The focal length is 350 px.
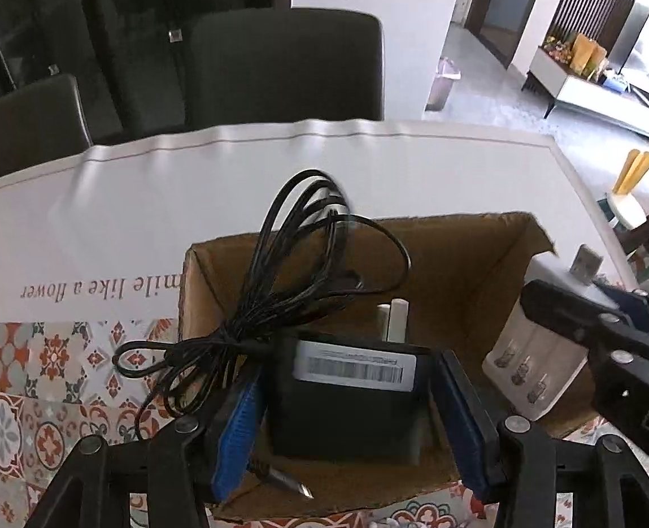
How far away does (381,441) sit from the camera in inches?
3.57

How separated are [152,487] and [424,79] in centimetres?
155.2

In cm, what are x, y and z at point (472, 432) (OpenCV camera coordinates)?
(3.6, 4.2, 7.3)

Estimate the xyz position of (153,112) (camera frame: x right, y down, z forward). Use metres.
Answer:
(-0.809, -0.703, 1.371)

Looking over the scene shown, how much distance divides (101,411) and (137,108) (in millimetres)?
1508

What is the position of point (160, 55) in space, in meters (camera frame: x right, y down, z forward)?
(-0.696, -0.855, 1.133)

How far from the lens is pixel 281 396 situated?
9.4cm

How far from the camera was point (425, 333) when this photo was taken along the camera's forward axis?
0.311 meters

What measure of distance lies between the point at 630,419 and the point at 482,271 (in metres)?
0.214

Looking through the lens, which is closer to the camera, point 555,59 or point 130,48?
point 130,48

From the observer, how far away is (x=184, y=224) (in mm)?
388

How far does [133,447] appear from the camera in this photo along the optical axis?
7.0 cm

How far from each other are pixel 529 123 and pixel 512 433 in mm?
2338

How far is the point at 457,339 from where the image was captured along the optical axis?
1.023 ft

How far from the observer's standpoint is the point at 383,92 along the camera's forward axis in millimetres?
607

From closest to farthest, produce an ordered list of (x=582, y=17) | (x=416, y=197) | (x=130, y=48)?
(x=416, y=197)
(x=130, y=48)
(x=582, y=17)

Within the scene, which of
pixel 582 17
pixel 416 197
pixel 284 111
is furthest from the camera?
pixel 582 17

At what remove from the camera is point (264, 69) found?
56.5 cm

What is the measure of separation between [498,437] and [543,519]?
0.029 metres

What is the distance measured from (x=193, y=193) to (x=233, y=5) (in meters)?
1.076

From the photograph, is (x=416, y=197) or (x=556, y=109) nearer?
(x=416, y=197)

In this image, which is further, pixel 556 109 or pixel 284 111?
pixel 556 109

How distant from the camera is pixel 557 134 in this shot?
5.825ft
